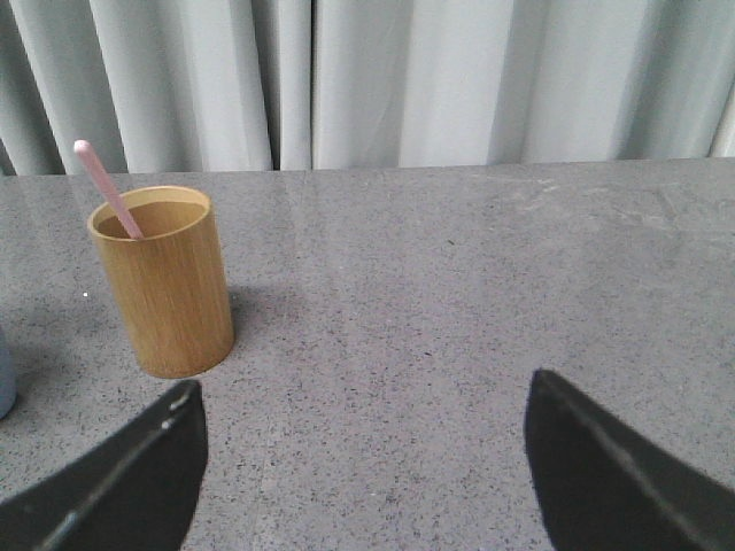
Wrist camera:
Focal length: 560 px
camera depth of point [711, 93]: 74.0 centimeters
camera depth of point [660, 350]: 46.1 centimeters
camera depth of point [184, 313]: 41.1 centimeters
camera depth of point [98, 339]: 48.2 centimeters
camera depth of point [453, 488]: 36.1 centimeters
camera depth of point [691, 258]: 56.9 centimeters
